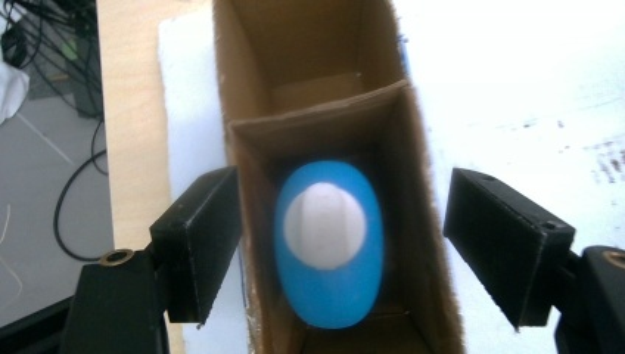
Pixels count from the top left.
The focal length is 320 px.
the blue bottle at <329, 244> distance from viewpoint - 126 millimetres.
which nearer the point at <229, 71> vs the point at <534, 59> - The point at <229, 71>.
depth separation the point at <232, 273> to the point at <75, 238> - 767 millimetres.
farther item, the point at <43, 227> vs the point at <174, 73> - The point at <43, 227>.
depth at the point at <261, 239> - 179 millimetres.
